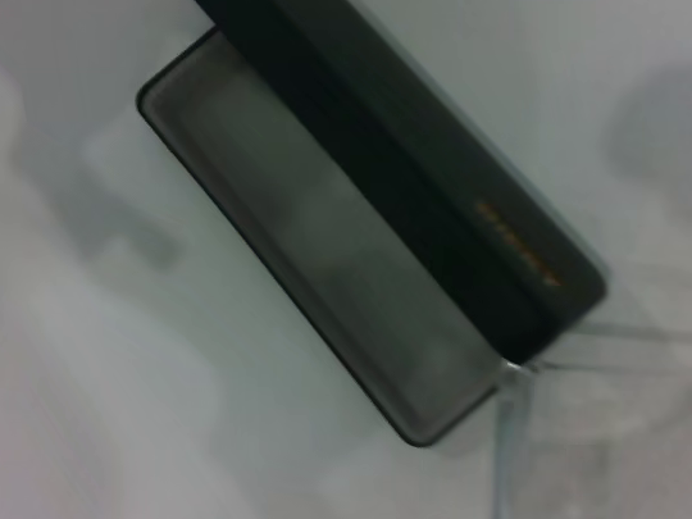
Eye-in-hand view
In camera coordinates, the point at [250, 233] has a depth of 273 millimeters.
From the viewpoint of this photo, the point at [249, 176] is 277 millimeters away.
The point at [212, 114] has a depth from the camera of 284 millimeters.
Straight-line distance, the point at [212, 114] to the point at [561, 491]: 175 millimeters.
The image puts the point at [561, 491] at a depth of 240 millimeters.
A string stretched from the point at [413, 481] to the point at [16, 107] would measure 202 millimeters.
